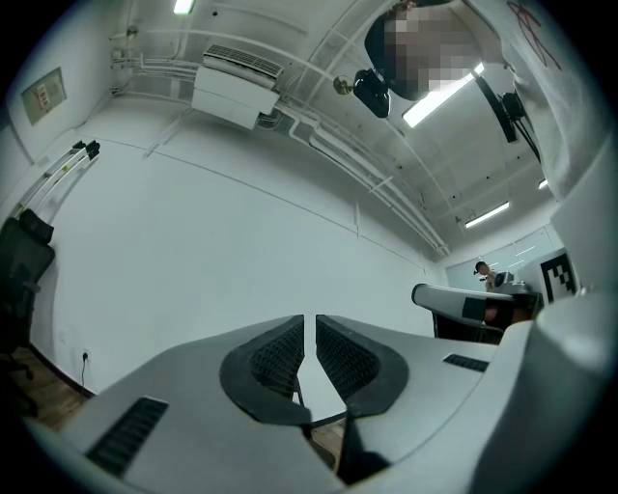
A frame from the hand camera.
<question>Which of pixel (x=191, y=272) and pixel (x=241, y=247) is the camera farther from?</question>
<answer>Pixel (x=241, y=247).</answer>
<question>Is pixel (x=379, y=254) more in the foreground than pixel (x=192, y=330)?</question>
<answer>Nope.</answer>
<question>In this image, is pixel (x=374, y=230) over 40 inches away from the camera?</question>
<answer>Yep.</answer>
<question>In this image, which is closer: pixel (x=194, y=144) or pixel (x=188, y=262)?</question>
<answer>Pixel (x=188, y=262).</answer>
<question>How far is pixel (x=192, y=330) located from pixel (x=191, y=272), in inches?</question>
<answer>14.8 inches.</answer>
